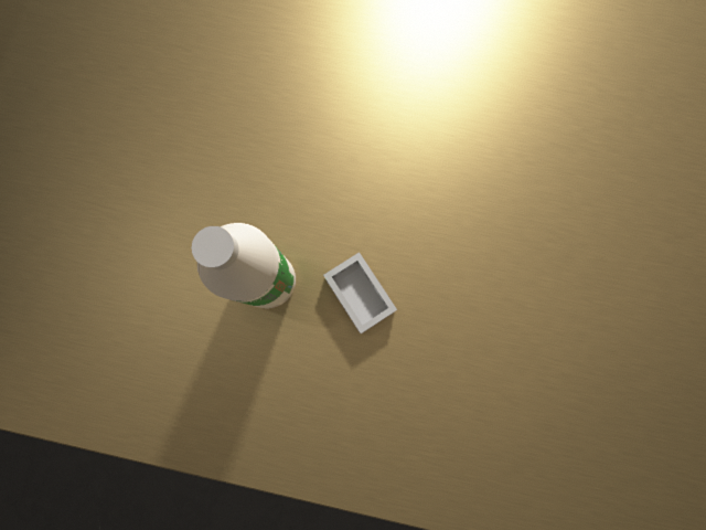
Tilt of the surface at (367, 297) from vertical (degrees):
90
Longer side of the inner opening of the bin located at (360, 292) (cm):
6.4
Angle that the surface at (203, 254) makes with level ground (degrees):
0
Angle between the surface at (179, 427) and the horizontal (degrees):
0
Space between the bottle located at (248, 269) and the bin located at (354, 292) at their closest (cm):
3.4
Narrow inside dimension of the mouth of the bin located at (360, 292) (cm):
3.5
